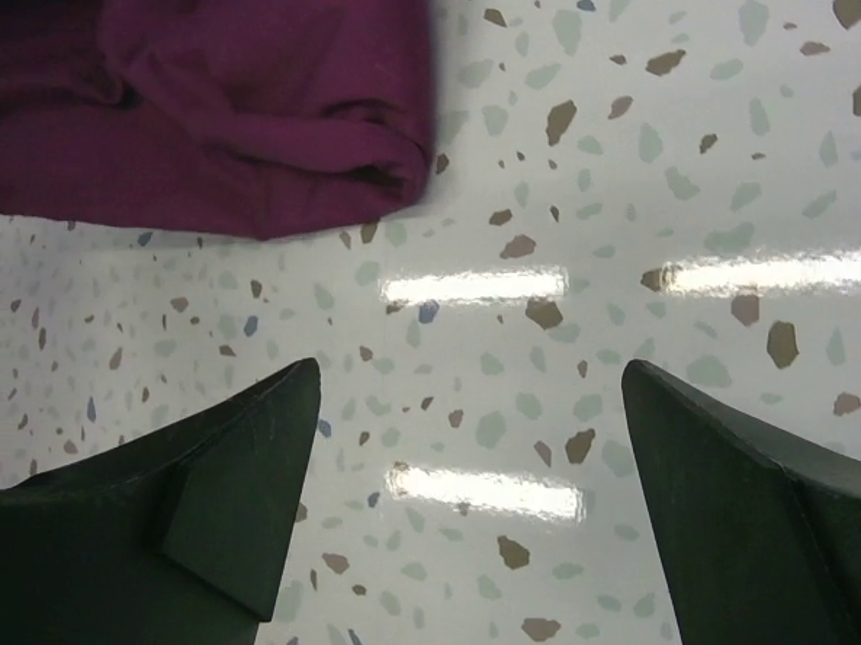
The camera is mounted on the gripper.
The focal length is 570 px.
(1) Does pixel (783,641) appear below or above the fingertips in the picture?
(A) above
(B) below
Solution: B
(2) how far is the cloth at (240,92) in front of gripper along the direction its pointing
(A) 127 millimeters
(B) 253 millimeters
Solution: B
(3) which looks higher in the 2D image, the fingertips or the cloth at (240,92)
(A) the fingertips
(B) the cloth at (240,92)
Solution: B
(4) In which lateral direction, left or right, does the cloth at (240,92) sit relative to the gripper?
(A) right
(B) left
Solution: B
